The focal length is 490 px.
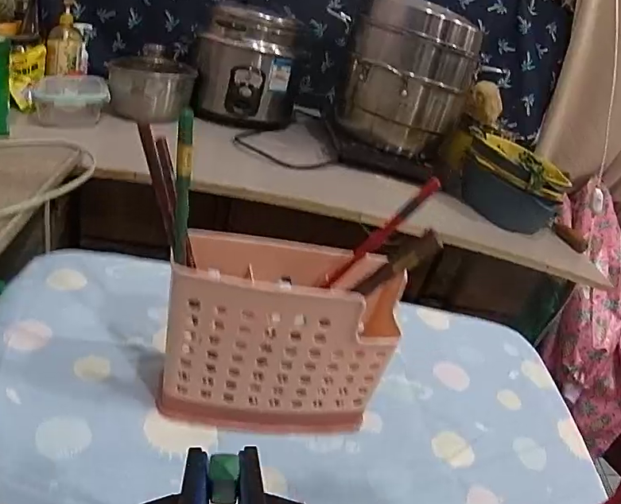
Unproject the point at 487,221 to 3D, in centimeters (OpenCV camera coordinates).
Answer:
(36.5, -7.2, 96.7)

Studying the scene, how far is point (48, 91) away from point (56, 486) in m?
0.762

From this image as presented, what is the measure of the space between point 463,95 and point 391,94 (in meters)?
0.168

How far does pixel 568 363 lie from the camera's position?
1013 mm

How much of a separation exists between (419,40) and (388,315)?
66.4 cm

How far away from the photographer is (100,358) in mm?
413

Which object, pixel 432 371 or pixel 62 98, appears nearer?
pixel 432 371

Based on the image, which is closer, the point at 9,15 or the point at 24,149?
the point at 24,149

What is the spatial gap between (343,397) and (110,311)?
25.5 centimetres

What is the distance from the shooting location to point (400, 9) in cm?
85.8

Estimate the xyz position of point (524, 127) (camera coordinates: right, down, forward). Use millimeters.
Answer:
(588, -352, 1220)

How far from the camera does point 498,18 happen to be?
117.1 centimetres

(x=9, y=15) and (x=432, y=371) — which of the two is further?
(x=9, y=15)

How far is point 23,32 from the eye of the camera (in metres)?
0.920

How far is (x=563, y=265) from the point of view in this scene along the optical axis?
2.952ft

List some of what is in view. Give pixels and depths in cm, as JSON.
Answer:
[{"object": "pink perforated utensil holder", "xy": [269, 351], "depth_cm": 35.6}]

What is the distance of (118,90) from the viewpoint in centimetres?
89.4

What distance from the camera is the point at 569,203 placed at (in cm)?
123.2
